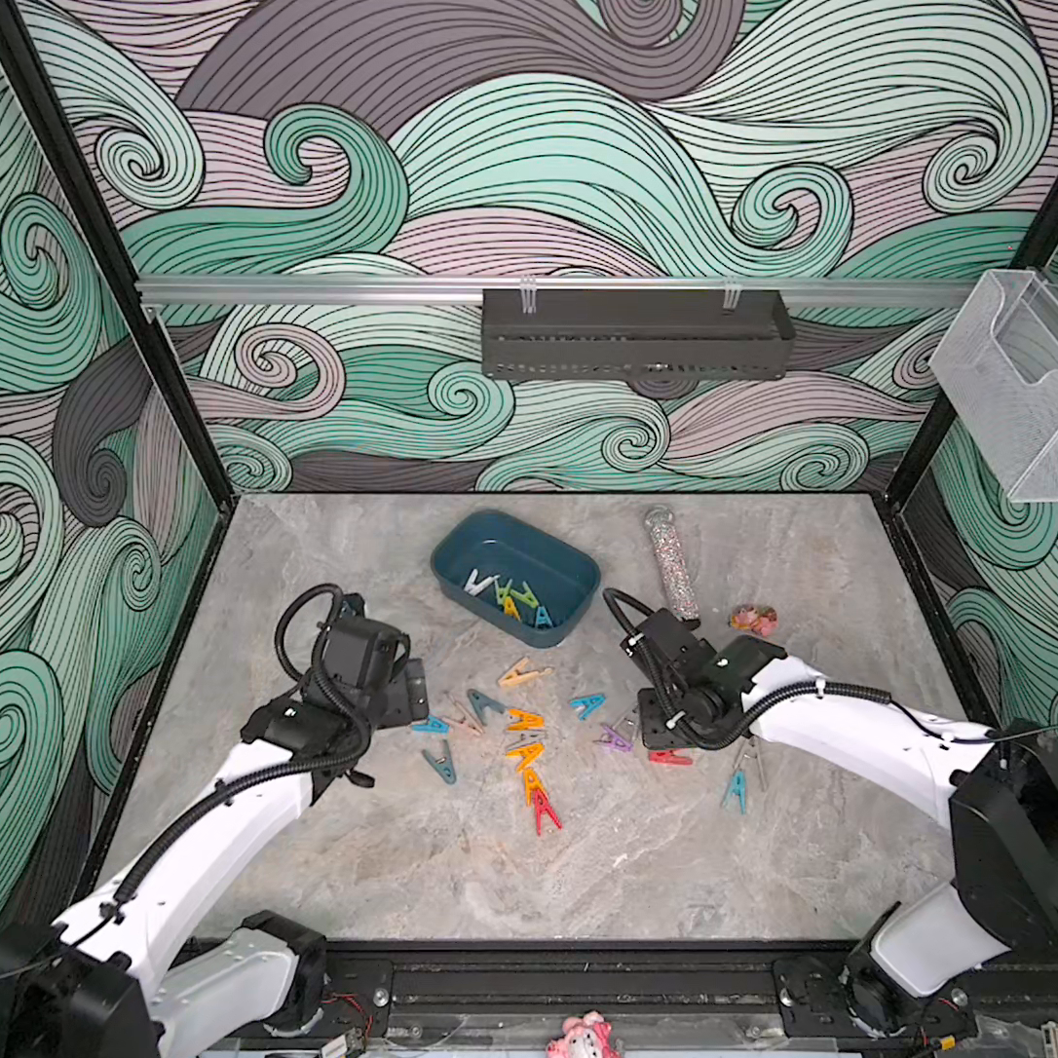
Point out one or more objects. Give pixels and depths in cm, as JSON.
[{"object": "dark teal clothespin", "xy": [479, 702], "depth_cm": 96.8}, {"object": "red clothespin", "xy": [543, 806], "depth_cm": 87.9}, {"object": "pink strawberry bear toy", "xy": [763, 619], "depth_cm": 102.5}, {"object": "orange clothespin", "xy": [525, 755], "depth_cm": 92.4}, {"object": "beige pink clothespin", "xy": [468, 722], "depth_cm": 94.7}]
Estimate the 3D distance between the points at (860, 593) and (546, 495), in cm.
53.6
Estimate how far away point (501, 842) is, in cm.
85.9
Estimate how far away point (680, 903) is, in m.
0.816
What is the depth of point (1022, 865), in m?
0.430
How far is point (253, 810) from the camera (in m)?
0.509
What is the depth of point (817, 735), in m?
0.553
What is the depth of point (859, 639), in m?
1.050
